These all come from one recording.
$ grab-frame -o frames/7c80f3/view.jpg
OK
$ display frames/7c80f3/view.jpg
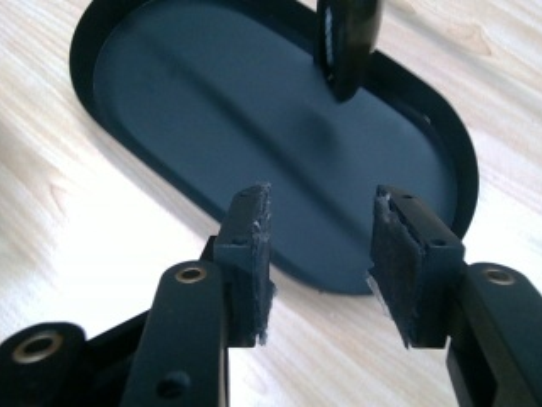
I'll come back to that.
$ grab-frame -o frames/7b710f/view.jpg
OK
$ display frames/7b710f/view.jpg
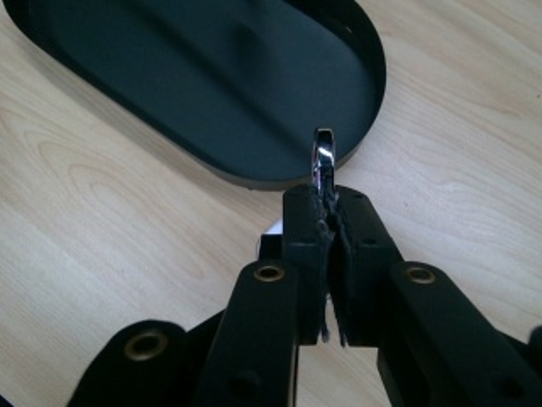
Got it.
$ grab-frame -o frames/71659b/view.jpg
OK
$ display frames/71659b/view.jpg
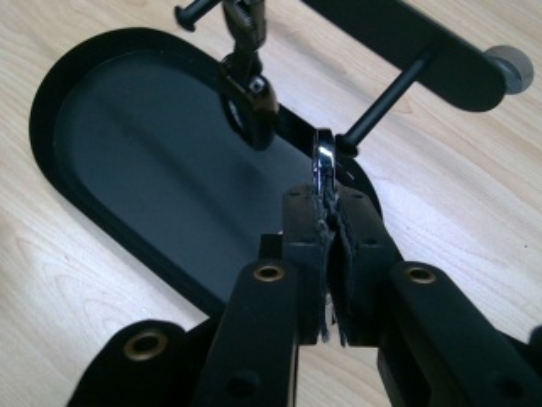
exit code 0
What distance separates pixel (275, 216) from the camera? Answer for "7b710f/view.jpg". 25.6 centimeters from the camera.
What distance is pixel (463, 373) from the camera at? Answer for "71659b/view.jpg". Approximately 4.8 centimeters.
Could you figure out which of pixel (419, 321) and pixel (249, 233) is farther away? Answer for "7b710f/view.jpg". Pixel (249, 233), it's more distant.
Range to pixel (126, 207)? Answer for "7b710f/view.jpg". Approximately 26.3 centimeters.
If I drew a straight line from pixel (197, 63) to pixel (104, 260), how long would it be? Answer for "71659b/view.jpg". Around 17.9 centimeters.
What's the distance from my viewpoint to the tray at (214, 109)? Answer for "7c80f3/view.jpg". 27.1 centimeters, roughly.
